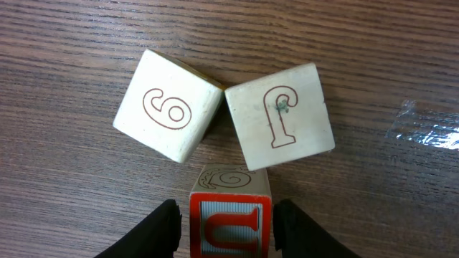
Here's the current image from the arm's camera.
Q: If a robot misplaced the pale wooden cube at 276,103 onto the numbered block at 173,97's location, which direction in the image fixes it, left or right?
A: right
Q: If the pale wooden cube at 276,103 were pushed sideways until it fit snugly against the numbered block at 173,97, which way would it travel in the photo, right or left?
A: left
